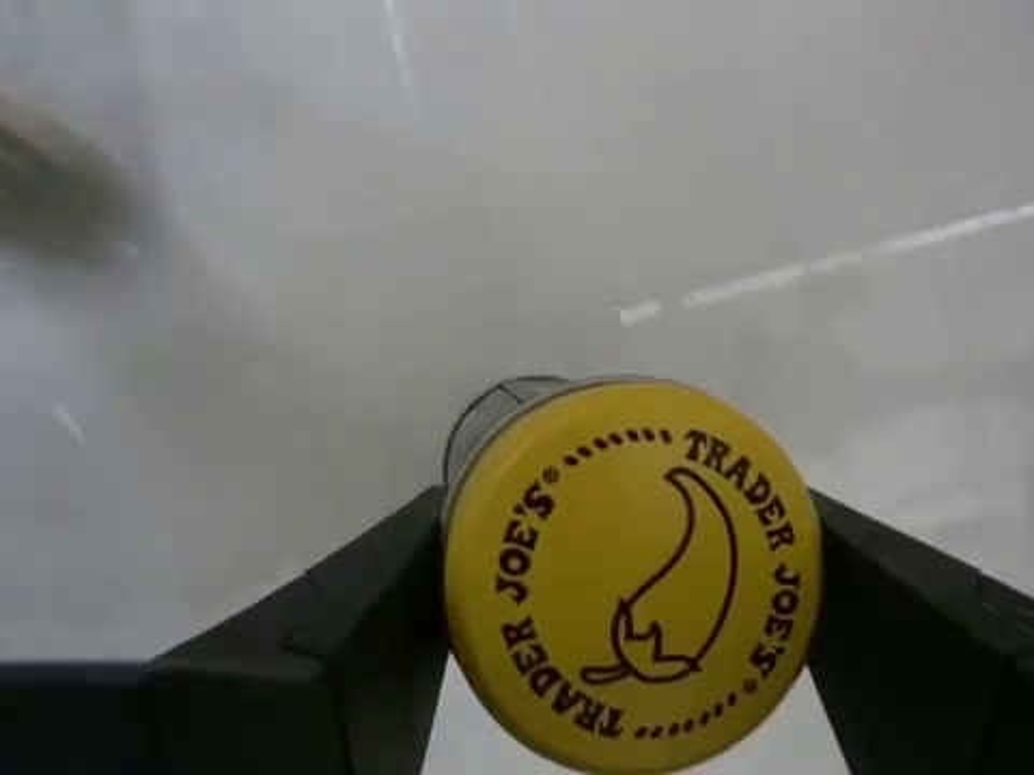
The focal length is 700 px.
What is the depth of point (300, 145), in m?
0.246
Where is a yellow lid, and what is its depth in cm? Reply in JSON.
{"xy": [627, 571], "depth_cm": 8.2}
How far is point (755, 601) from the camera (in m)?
0.085
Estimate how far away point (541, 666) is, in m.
0.081
